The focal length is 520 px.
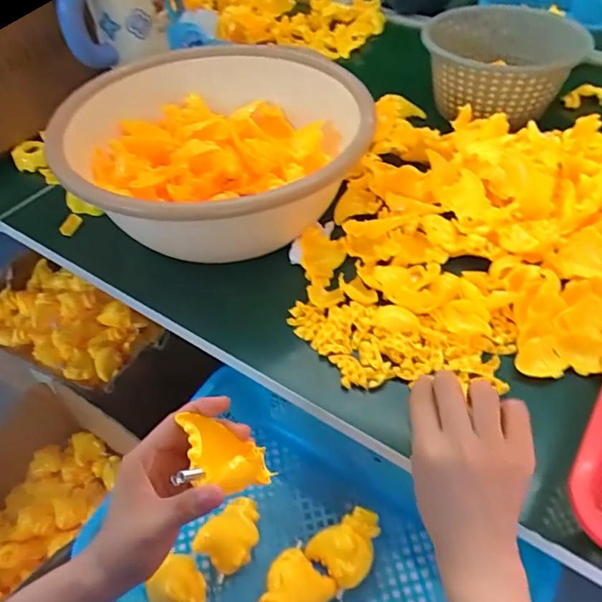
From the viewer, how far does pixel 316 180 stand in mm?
470

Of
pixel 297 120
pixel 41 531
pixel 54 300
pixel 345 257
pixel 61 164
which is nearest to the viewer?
pixel 61 164

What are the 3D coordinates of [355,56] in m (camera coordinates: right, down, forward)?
(0.109, -0.492, 1.036)

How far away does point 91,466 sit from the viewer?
38.29 inches

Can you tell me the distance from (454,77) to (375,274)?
1.270 ft

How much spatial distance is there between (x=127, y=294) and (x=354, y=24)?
87.3cm

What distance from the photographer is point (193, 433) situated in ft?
1.149

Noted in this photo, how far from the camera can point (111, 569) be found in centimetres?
34.1

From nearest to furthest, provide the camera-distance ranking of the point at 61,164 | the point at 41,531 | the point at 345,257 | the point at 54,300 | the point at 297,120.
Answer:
the point at 61,164, the point at 345,257, the point at 297,120, the point at 41,531, the point at 54,300

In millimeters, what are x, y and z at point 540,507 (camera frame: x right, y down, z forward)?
(216, 186, 464)

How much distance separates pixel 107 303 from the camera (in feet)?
3.366

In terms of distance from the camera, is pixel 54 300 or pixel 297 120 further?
pixel 54 300

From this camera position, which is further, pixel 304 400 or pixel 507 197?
pixel 507 197

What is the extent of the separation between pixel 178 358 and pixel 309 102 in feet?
1.724

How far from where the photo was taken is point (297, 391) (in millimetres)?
487

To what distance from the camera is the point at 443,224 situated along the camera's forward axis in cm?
58.4

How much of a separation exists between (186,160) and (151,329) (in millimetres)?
495

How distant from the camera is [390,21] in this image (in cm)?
110.0

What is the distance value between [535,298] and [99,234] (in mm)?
483

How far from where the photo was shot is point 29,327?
1010mm

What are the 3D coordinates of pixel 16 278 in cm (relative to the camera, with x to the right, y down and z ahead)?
(-66.5, -5.3, 120.8)

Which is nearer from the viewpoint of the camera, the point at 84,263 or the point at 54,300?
the point at 84,263

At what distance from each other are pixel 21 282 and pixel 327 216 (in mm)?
904
